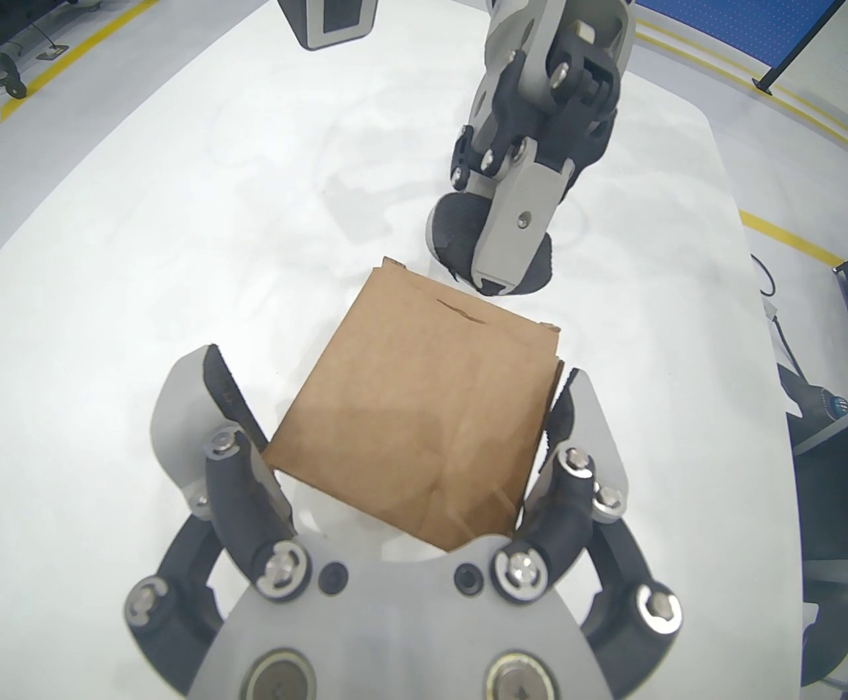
To fit around the carton, the fingers should spread 80 mm.
Relative to the camera, the carton sits at a depth of 103 mm.
